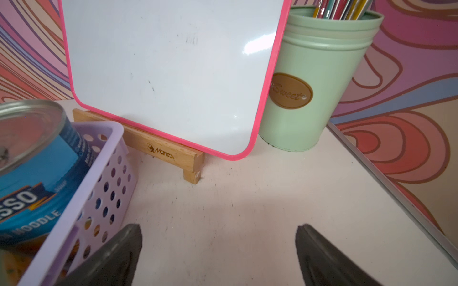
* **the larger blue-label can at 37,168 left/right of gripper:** Left.
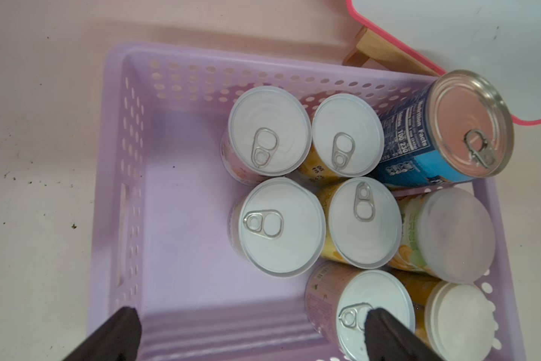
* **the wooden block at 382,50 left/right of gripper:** Right.
